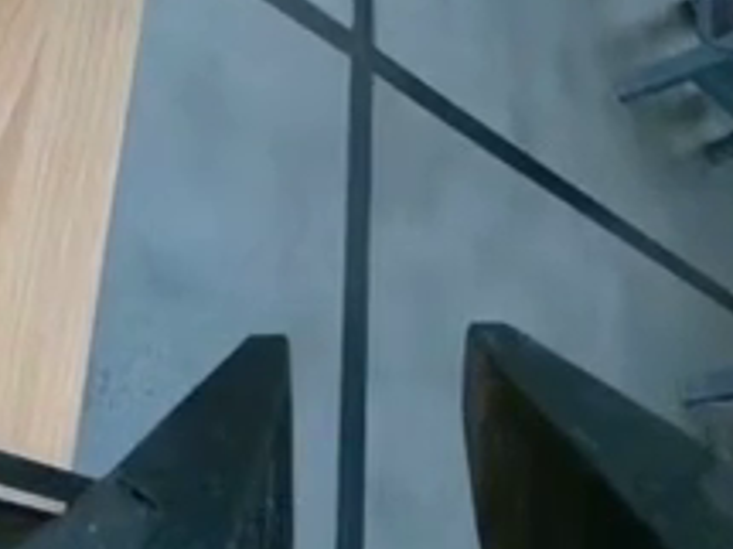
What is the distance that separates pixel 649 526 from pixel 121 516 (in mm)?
32

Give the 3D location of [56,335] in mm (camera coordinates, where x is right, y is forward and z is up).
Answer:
(-125, 436, -25)

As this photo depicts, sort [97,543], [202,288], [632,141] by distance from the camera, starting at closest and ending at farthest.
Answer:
[97,543] < [202,288] < [632,141]

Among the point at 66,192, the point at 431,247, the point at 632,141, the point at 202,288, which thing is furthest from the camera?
the point at 632,141

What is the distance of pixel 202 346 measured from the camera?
1844 mm

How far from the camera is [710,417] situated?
323.7 cm

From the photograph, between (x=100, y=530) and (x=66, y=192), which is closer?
(x=100, y=530)

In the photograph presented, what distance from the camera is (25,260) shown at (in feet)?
1.420

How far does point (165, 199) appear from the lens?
1.859 metres

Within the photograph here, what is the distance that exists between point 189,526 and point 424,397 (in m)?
2.233

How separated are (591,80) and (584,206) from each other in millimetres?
457

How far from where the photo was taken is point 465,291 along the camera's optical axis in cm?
249.5

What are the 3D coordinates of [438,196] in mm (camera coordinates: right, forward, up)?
(153, 2507, 178)

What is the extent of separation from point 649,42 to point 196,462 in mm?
3793

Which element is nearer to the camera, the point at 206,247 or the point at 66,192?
the point at 66,192

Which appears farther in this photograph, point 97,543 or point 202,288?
point 202,288

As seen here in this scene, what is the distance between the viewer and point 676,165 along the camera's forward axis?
358.4 centimetres

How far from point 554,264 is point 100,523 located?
2.809 m

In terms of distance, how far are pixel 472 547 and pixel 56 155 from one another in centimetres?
194.5

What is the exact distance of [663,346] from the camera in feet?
10.434

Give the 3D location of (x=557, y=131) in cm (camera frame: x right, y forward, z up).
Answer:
(50.2, 301.8, 38.7)

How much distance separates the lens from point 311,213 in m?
2.153

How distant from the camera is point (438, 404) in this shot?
2310mm
